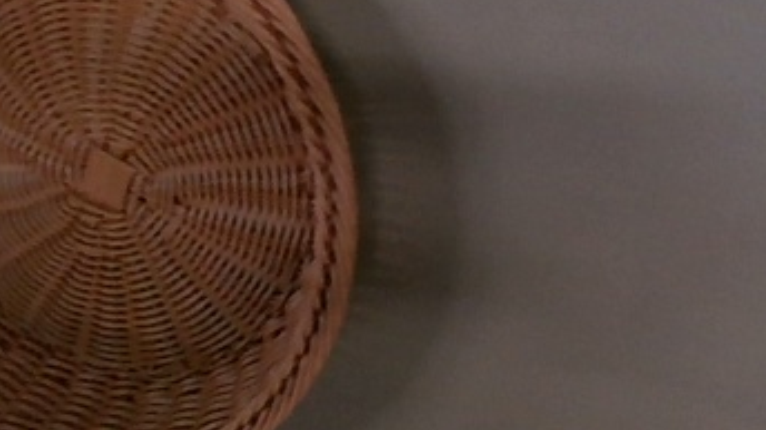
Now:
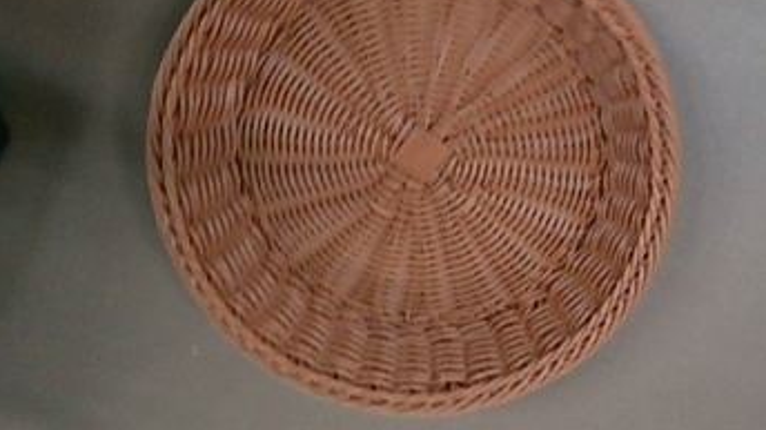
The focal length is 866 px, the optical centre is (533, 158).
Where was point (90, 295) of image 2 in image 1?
out of view
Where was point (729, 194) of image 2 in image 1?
[489, 159]
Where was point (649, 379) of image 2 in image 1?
[456, 413]
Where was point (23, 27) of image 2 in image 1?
out of view
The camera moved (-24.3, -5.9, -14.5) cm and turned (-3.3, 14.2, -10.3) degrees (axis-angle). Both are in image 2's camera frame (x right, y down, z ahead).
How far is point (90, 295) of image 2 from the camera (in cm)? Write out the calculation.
Match in image 1: out of view, so can't triangulate
Depth by eye ≈ 54.6 cm
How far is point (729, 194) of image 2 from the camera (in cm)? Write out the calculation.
Match in image 1: (489, 159)
Lens distortion: small
Corrected for the turn = (489, 159) rotated by (3.3, -14.2, 10.3) degrees = (272, 80)
Shift in x = 272 − 729 = -457 px
Pixels from centre = 272 − 533 = -261 px
Depth = (focal length × move right − pixels from centre × move ahead) ÷ shift = (866 × (-24.3) − (-261) × (-14.5)) ÷ (-457) = (-21043.8 − 3784.5) ÷ (-457) = -24828.3 ÷ (-457) = 54.3 cm
